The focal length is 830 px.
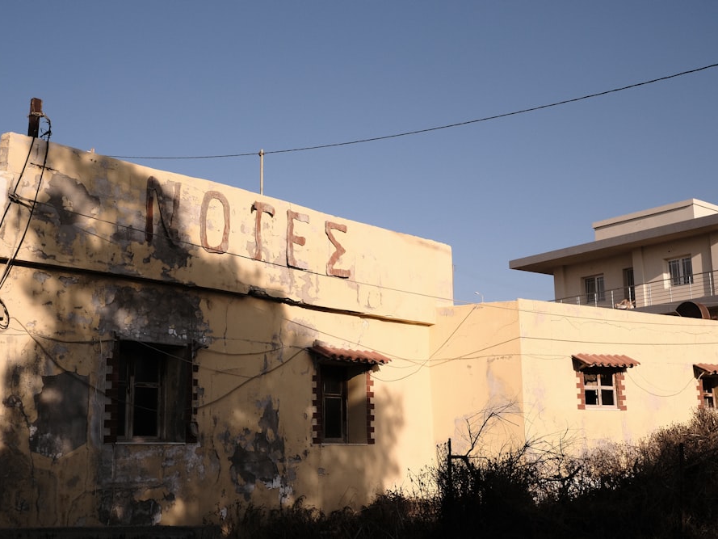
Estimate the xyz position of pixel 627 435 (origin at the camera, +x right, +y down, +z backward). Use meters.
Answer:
(5.72, 3.54, -17.58)

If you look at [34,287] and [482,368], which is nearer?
[34,287]

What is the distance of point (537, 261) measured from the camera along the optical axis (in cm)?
3460

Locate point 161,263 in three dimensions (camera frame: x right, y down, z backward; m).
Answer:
(-3.01, -0.09, -12.72)

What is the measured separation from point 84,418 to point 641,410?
12.0 metres

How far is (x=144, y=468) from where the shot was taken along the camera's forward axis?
12070 mm

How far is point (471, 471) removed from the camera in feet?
35.5

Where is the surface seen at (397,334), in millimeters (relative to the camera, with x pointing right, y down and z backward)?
(781, 1317, -16723)

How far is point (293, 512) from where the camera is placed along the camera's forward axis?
540 inches

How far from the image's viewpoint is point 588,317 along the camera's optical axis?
704 inches

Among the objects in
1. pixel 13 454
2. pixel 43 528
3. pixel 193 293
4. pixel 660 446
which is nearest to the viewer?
pixel 43 528

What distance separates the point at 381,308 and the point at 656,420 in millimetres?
6916

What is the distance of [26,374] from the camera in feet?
36.0

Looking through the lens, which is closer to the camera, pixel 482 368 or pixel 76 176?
pixel 76 176

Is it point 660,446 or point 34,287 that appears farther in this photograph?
point 660,446

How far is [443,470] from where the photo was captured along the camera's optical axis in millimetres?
11934

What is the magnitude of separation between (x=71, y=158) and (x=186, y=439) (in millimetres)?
4472

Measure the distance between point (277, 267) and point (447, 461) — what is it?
5.27 metres

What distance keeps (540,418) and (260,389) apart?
587 cm

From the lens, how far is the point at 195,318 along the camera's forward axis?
43.2 feet

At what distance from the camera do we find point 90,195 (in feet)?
39.5

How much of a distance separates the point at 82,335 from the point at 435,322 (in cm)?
795

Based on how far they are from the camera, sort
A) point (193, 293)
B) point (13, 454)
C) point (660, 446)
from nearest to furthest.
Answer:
point (13, 454), point (193, 293), point (660, 446)
